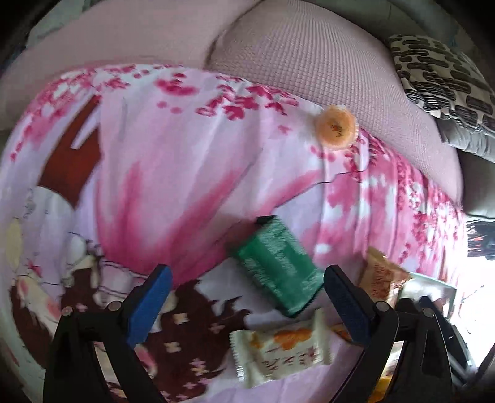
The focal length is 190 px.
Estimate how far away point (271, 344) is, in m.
0.120
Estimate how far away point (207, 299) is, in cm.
13.3
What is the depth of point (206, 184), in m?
0.145
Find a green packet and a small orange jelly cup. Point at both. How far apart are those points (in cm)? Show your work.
Green packet: at (278, 267), depth ≈ 12.5 cm
Small orange jelly cup: at (336, 127), depth ≈ 16.1 cm
Offset across the image ≈ 13.9 cm
Depth offset = 16.1 - 12.5 = 3.6 cm
Straight-line distance = √(offset across the image² + depth offset²) = √(13.9² + 3.6²) = 14.4 cm
